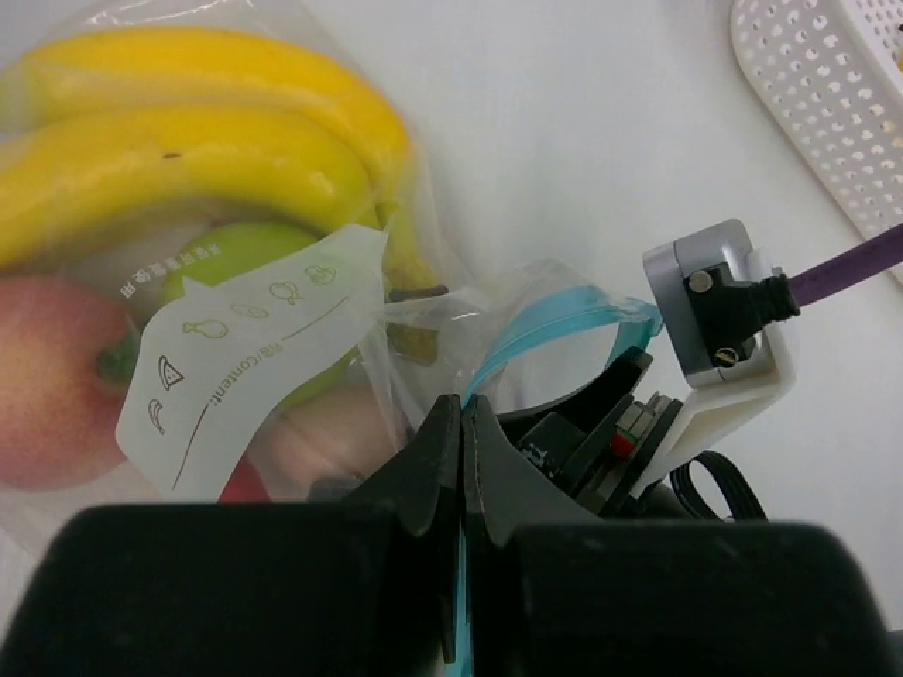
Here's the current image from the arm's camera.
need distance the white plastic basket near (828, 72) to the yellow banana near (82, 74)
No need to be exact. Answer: ~36 cm
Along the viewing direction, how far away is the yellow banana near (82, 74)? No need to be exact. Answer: ~20 cm
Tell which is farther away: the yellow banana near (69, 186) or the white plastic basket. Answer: The white plastic basket
